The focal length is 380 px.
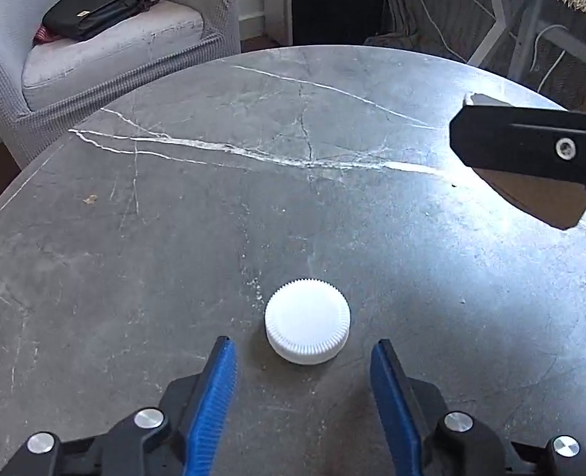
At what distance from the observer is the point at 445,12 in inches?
47.43

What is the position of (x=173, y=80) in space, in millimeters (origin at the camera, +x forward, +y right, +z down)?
(266, -92, -121)

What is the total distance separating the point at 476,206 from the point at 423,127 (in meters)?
0.067

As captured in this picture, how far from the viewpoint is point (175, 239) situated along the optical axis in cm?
16.9

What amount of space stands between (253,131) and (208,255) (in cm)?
9.0

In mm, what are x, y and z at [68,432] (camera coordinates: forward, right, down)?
(113, -87, 73)

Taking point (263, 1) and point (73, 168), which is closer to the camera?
point (73, 168)

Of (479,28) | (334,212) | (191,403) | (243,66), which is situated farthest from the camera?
(479,28)

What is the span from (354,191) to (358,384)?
0.094 meters

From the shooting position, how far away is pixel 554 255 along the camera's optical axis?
0.508 ft

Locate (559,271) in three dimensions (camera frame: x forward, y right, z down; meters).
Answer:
(0.149, 0.127, 0.015)

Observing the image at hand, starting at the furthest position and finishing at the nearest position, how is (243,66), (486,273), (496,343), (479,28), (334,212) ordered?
(479,28), (243,66), (334,212), (486,273), (496,343)

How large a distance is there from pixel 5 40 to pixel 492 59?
1352 millimetres

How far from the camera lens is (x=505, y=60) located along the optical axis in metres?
0.980

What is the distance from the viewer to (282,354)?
0.130 m

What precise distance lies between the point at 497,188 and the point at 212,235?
0.393 ft

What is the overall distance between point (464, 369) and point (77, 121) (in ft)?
3.170

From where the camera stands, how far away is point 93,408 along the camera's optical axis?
120 mm

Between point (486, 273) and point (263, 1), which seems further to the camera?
point (263, 1)

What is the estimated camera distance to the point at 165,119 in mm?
232

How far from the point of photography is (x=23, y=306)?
14.8cm

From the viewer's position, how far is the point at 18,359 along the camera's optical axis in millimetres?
131

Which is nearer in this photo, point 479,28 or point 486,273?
point 486,273
